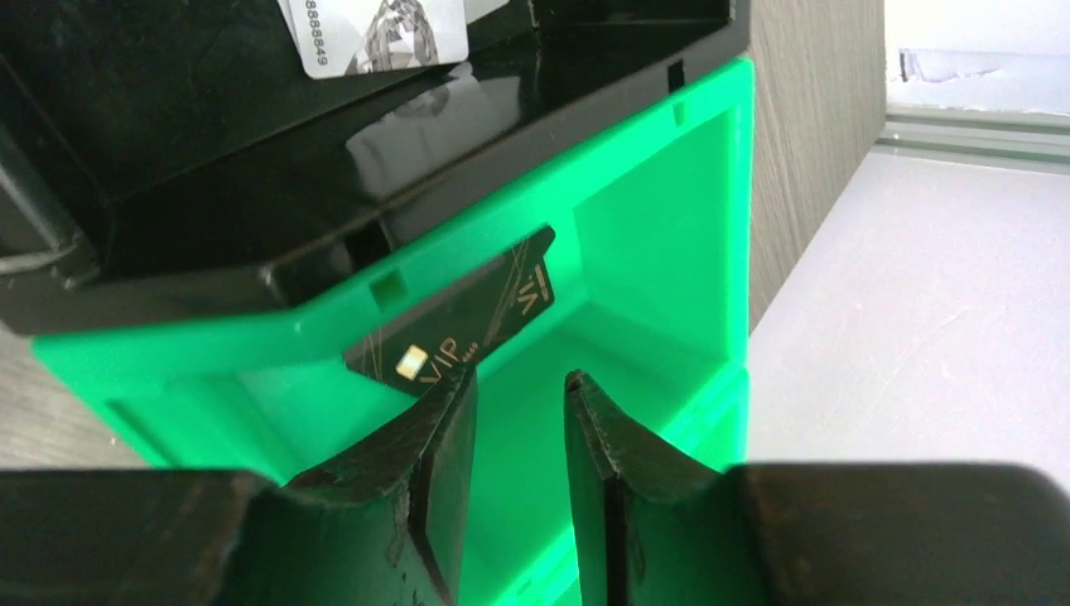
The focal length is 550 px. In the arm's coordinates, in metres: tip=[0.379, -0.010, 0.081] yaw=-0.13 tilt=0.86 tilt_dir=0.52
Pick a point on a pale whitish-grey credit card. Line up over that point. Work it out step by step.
Pale whitish-grey credit card: pixel (358, 37)
Going straight down, the gripper lands at: (397, 310)
Gap right in the picture ≈ -0.005 m
Gap up in the picture ≈ 0.086 m
Picture right, in the arm's axes = (cos(yaw), sin(yaw)) = (cos(-0.13), sin(-0.13)) = (0.992, -0.130)
Picture up, in the arm's axes = (-sin(yaw), cos(yaw)) = (0.130, 0.992)
Move = gap right * picture right + gap up * picture up = -0.005 * (0.992, -0.130) + 0.086 * (0.130, 0.992) = (0.006, 0.086) m
New position = tip + move = (0.379, -0.010) + (0.006, 0.086) = (0.385, 0.076) m
Distance to move = sqrt(0.006^2 + 0.086^2) = 0.086 m
Lined up before the move (within 0.02 m)? 0.086 >= 0.02, so no
